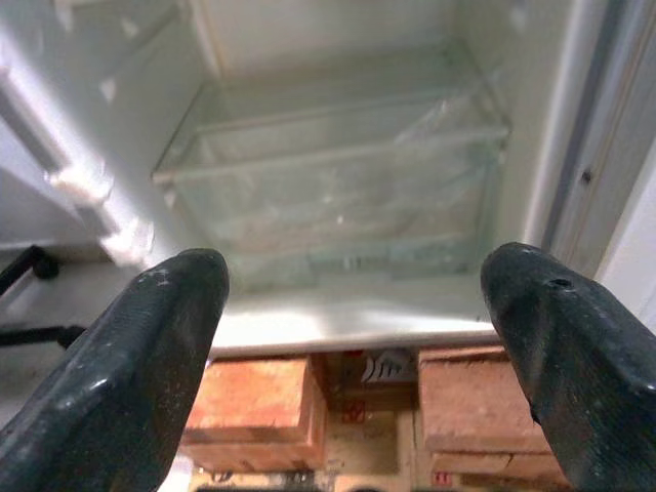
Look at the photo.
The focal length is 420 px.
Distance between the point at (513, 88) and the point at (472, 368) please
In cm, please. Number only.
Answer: 33.1
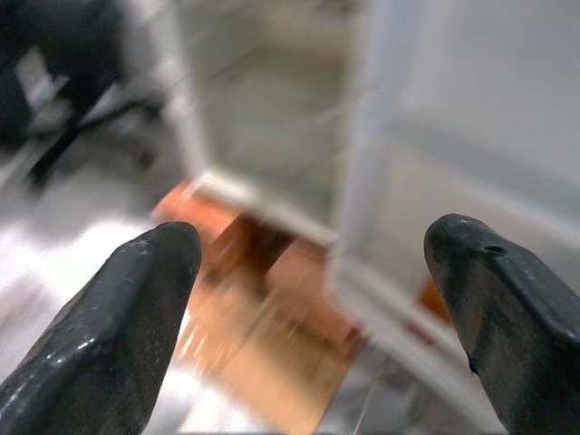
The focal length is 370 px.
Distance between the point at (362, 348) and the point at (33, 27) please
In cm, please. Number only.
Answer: 112.7
